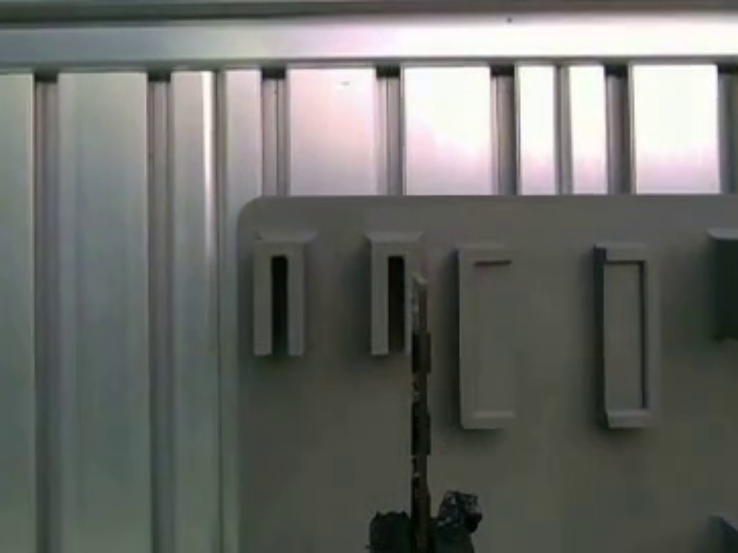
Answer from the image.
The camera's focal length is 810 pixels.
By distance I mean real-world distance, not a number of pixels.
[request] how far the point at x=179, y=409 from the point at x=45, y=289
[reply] approx. 6.2 centimetres
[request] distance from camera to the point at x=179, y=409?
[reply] approx. 28.0 centimetres
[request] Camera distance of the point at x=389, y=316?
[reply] approx. 25.5 centimetres
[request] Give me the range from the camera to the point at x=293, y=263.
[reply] approx. 24.9 centimetres
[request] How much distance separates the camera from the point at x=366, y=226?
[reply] approx. 27.0 centimetres
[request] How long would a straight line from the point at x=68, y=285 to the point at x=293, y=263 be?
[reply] approx. 8.5 centimetres
